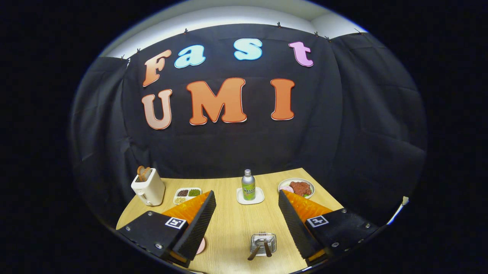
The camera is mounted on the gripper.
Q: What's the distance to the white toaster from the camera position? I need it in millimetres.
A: 427 millimeters
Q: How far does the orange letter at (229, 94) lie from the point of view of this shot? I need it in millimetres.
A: 699 millimeters
